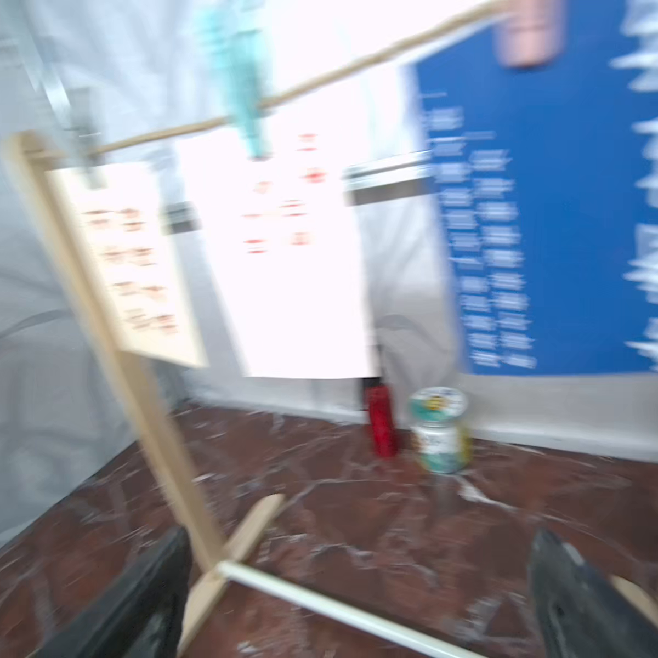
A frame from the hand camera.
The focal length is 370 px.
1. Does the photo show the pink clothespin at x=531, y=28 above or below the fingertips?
above
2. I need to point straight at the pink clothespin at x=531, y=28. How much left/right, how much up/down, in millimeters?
right by 57, up by 117
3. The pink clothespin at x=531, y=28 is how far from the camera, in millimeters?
124
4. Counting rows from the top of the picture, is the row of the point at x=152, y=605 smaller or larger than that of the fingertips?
larger
